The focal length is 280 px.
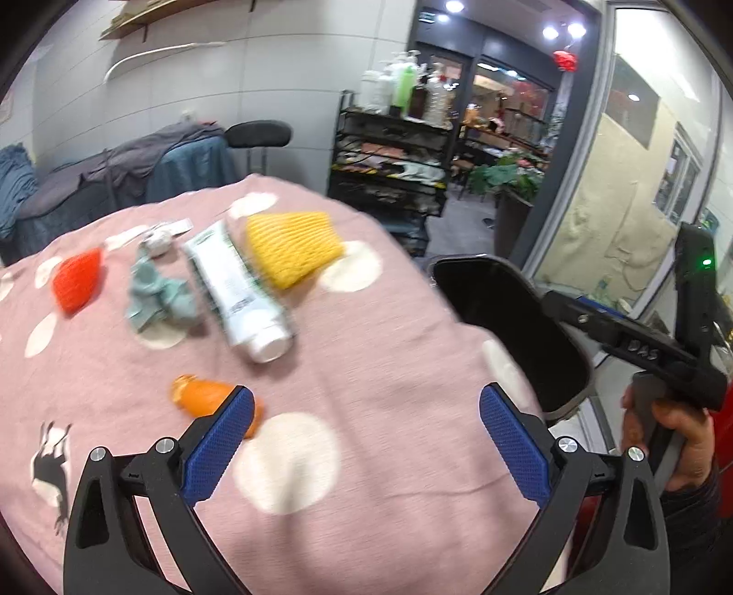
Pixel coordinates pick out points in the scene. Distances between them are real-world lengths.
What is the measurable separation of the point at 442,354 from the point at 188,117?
5.241 ft

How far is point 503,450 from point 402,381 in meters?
0.100

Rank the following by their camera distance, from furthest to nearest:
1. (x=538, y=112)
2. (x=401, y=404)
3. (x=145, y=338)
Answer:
(x=538, y=112) > (x=145, y=338) > (x=401, y=404)

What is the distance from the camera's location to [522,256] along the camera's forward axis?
1581 mm

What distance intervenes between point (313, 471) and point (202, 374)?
13.2cm

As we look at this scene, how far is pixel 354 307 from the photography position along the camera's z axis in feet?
0.776

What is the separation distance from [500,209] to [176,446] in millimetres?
2336

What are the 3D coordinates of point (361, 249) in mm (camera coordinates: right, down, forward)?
(-6, -60, 289)

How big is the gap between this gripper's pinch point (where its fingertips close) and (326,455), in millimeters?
53

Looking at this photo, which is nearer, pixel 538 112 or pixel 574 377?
pixel 574 377

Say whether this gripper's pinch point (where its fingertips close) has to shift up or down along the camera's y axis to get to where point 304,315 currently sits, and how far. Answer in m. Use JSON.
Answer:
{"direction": "up", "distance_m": 0.028}

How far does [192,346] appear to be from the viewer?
0.214m

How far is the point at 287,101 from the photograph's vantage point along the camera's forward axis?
3.285ft

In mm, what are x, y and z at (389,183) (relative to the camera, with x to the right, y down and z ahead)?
(57, -328, 691)

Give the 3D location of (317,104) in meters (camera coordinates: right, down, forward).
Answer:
(-0.228, -0.926, 1.022)

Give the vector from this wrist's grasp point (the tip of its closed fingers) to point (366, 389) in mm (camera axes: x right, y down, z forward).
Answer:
(0, 18, 45)

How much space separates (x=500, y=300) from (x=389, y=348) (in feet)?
1.210

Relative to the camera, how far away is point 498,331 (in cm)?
50.2

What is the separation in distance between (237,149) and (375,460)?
1.405m

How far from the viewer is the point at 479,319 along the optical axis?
0.533 meters

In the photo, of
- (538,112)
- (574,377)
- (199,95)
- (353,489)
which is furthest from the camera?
(538,112)

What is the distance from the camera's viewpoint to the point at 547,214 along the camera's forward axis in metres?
1.330

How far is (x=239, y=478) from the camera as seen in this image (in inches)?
5.23

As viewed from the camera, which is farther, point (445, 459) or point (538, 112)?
point (538, 112)

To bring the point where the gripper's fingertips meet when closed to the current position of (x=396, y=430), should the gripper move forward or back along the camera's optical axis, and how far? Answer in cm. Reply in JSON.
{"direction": "forward", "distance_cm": 2.4}

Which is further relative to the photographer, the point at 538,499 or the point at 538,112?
the point at 538,112

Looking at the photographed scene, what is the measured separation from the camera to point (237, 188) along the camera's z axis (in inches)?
14.17
